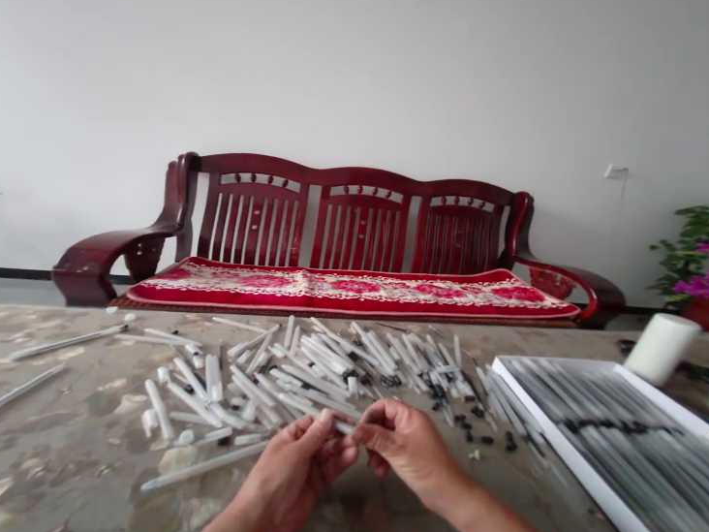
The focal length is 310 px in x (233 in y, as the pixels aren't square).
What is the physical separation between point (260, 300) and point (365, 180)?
0.862 metres

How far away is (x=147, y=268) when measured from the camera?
3.687ft

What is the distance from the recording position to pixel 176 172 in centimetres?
120.8

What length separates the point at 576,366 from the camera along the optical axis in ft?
1.973

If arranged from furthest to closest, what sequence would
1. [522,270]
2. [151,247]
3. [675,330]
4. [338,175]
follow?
[522,270], [338,175], [151,247], [675,330]

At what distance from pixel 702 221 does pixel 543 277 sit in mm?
1179

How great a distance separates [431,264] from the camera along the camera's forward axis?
5.106ft

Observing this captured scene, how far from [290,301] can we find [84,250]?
24.46 inches

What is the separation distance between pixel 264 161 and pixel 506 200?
4.100 ft

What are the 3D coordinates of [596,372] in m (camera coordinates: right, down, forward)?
(0.451, 0.258, 0.600)

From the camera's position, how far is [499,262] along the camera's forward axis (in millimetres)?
1642

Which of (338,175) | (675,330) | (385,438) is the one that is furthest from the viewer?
(338,175)

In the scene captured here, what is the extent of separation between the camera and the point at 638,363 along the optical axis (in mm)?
614

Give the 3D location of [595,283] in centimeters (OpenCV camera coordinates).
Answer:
(88.6, 7.9, 112.9)

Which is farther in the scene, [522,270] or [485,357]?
[522,270]

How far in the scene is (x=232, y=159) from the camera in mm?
1285

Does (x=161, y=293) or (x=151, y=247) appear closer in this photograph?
(x=161, y=293)

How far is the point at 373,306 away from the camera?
104.3cm

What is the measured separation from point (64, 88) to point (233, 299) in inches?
65.46

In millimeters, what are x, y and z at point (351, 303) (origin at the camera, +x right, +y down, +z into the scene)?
(-8, 160, 1037)

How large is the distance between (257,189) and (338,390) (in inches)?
46.70

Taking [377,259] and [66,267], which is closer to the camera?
[66,267]

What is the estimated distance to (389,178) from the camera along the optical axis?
54.77 inches
